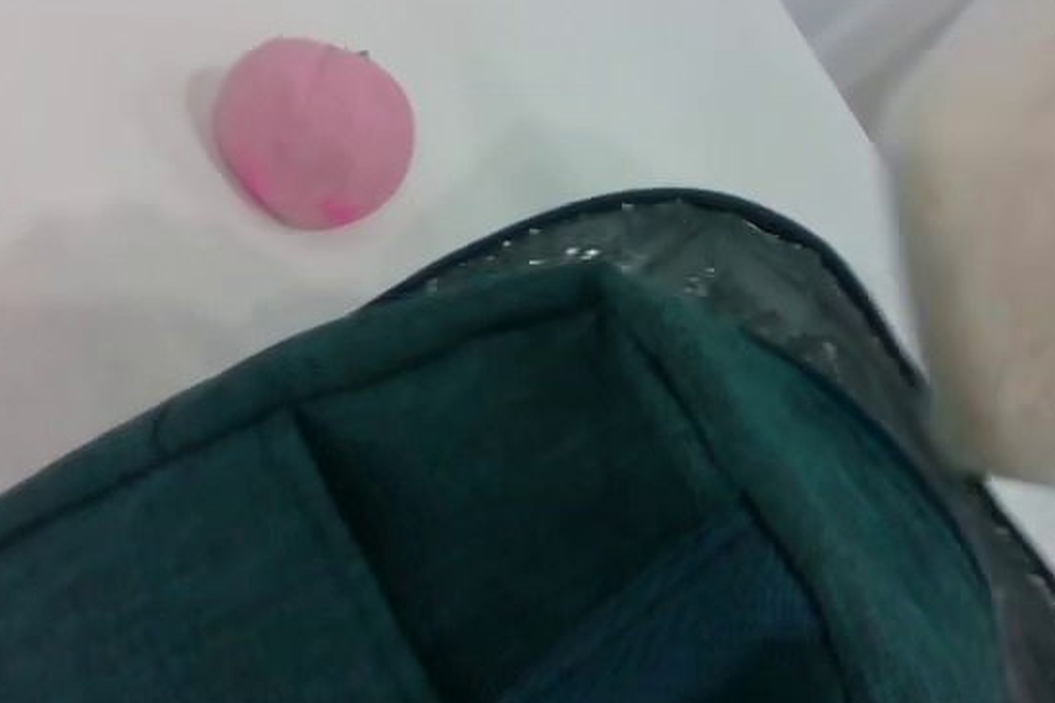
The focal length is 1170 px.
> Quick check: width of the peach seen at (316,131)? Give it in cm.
6.8 centimeters
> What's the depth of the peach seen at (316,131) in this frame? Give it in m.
0.394 meters
